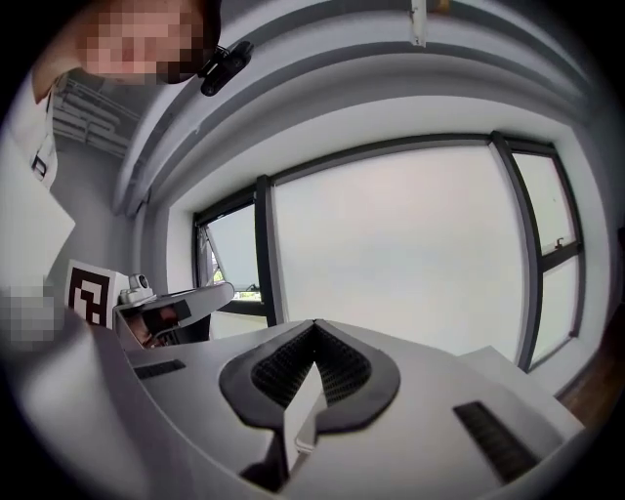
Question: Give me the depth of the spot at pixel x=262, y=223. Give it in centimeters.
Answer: 90.1cm

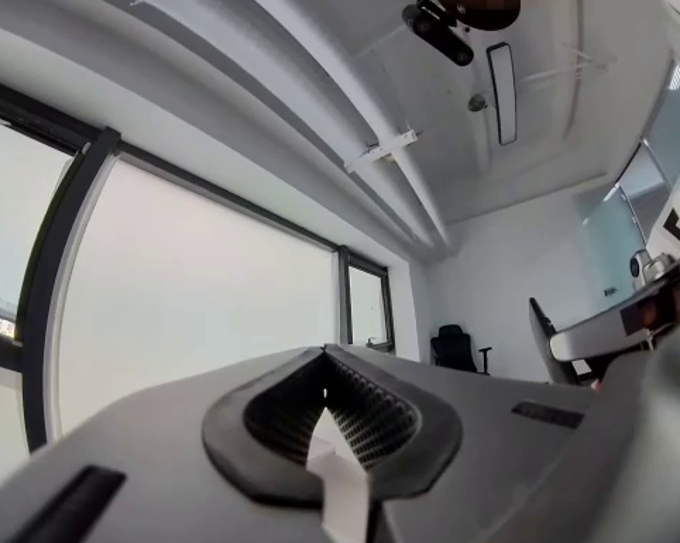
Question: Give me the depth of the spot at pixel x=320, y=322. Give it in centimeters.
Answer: 151.6cm

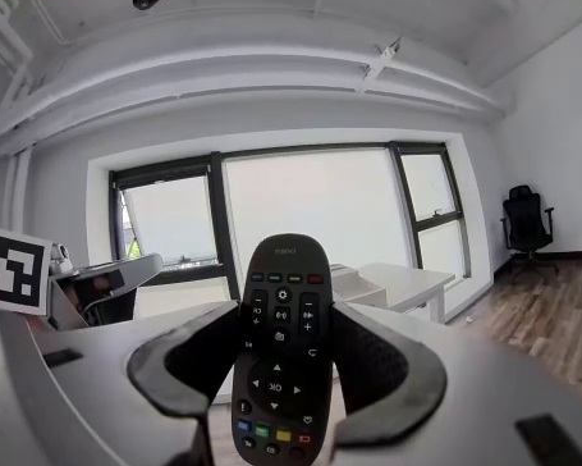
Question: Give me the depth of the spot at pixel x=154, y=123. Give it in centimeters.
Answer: 101.0cm

